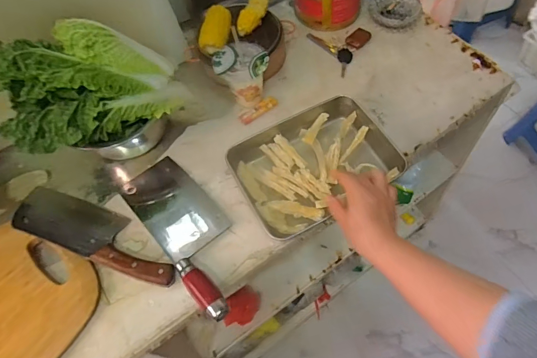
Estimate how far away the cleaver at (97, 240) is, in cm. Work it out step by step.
Opposite edges: (19, 204), (174, 270)
Actual span ≈ 25.4 cm
Apparent span = √((174 − 19)² + (270 − 204)²) = 168 px
Focal length ≈ 380 px
Depth = focal length × actual span / apparent span = 380 × 25.4 / 168 = 57.5 cm
